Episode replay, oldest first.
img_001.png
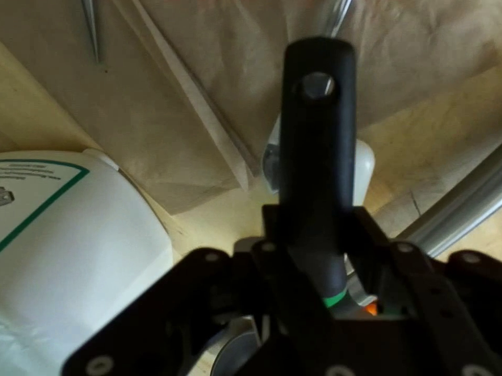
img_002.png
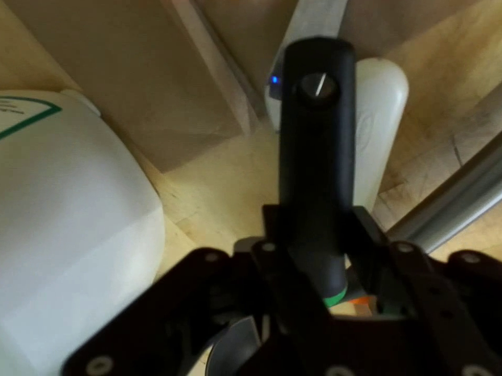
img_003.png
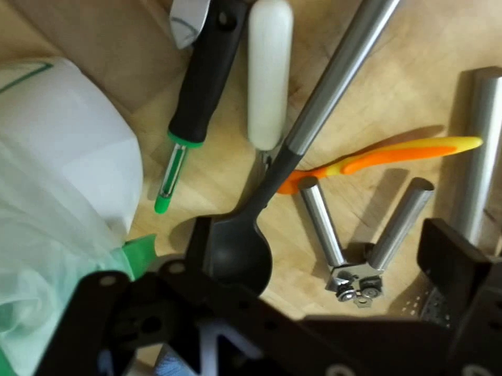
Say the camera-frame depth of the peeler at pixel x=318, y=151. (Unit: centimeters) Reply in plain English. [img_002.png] Somewhere near 14.2 centimeters.
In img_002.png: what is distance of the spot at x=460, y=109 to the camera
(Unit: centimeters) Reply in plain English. Its depth is about 17.1 centimeters.
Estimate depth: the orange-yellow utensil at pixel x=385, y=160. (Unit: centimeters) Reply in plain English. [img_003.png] I'd say 31.3 centimeters.
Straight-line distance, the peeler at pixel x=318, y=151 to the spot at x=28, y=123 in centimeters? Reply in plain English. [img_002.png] About 13.1 centimeters.
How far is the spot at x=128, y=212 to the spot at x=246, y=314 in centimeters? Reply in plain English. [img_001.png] Estimated: 13.4 centimeters.
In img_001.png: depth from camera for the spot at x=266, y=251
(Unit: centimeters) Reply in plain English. Looks like 12.4 centimeters.
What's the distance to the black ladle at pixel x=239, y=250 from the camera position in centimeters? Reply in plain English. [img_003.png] It's 39.5 centimeters away.
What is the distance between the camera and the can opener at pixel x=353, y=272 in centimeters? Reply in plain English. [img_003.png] It's 39.6 centimeters away.
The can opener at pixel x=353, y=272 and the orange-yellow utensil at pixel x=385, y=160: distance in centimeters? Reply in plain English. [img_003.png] It's about 13.7 centimeters.
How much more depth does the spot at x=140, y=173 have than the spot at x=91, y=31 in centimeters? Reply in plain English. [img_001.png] The spot at x=140, y=173 is farther by 5.4 centimeters.
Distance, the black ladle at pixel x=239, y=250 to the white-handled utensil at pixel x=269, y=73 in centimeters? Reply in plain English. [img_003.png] roughly 19.1 centimeters
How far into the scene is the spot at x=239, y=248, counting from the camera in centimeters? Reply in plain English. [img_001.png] Its depth is about 14.1 centimeters.
